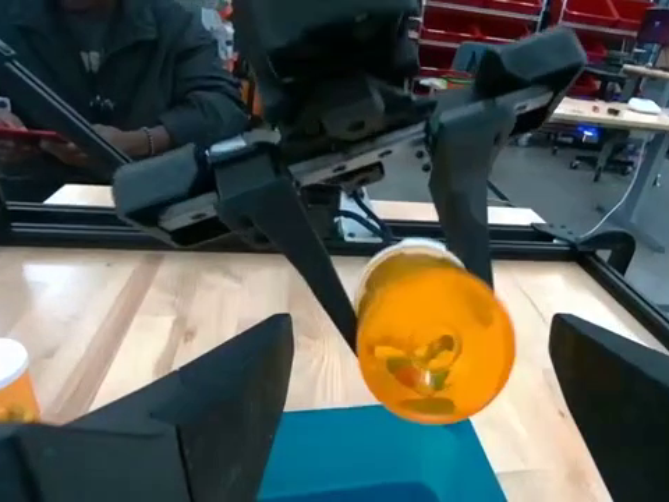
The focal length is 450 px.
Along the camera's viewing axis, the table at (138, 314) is 442 mm out.
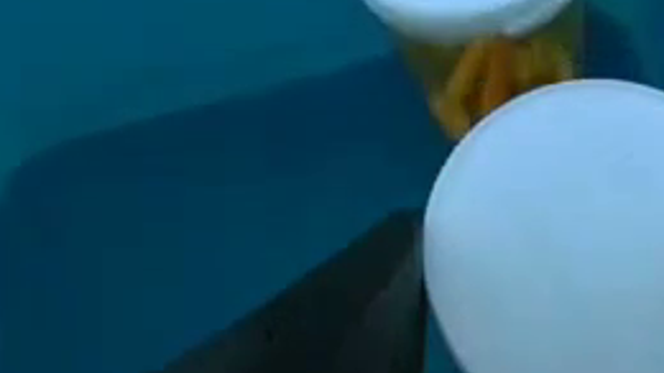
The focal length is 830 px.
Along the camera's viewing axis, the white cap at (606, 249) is 95 mm out.
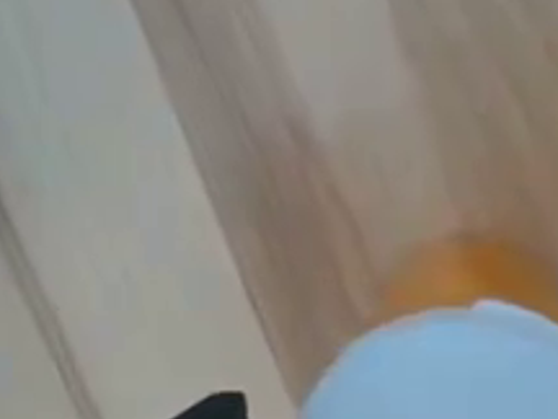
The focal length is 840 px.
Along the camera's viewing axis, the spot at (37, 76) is 179 mm out.
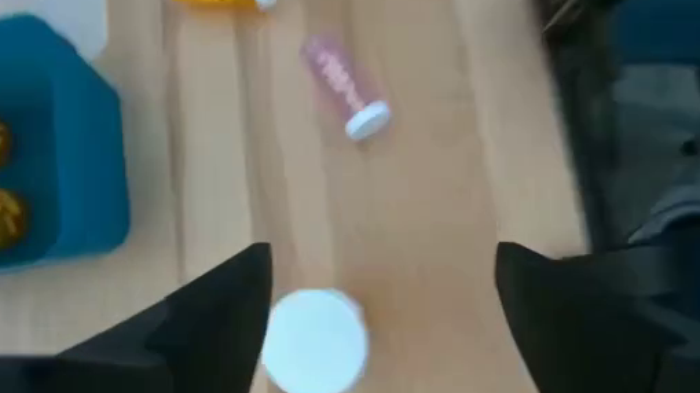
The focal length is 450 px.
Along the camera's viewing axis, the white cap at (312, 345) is 187 mm out.
